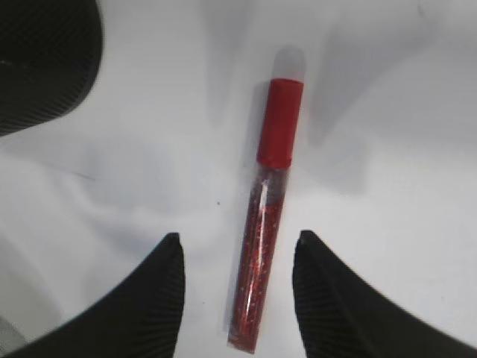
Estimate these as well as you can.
| end effector lateral offset to the colored glue | Right: 1.4cm. |
| the colored glue approach depth from the fingertips | 2.9cm. |
